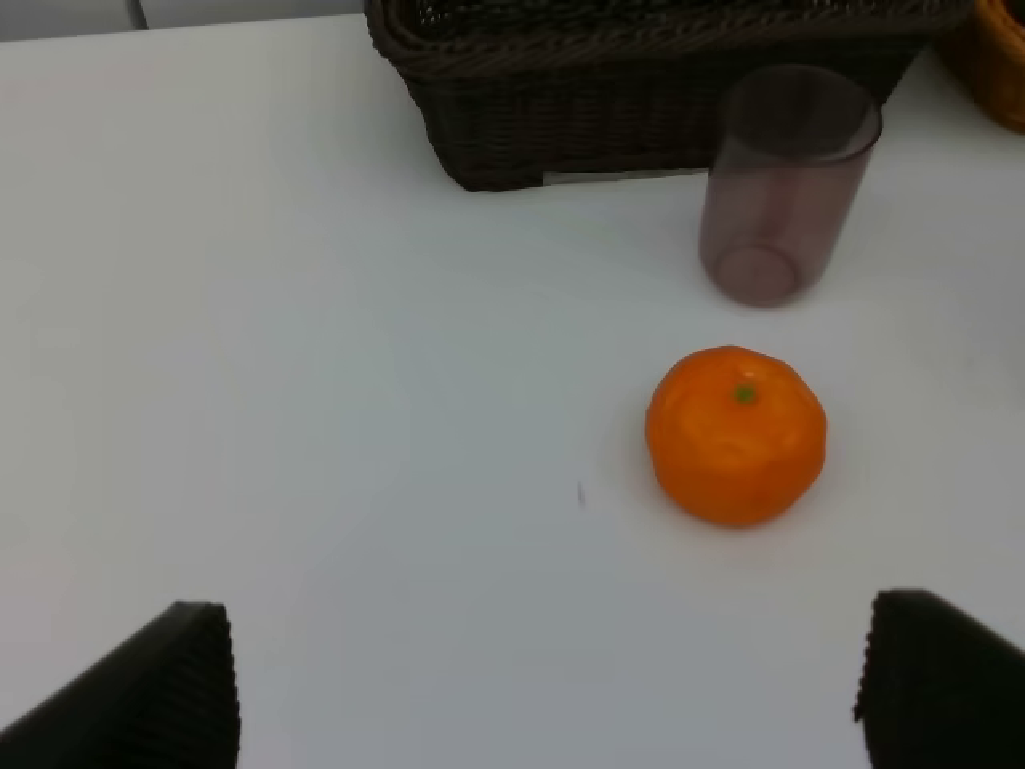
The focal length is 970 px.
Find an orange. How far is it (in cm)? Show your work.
Location: (737, 438)
Opposite edges: (669, 372), (795, 498)
Apparent size = sqrt((795 - 669)**2 + (498 - 372)**2) = 178 px
Real size ~ 7.4 cm
Depth = focal length * real size / apparent size = 970 * 7.4 / 178 = 40.3 cm
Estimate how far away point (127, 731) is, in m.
0.09
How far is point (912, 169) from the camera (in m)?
0.56
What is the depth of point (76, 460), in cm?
45.1
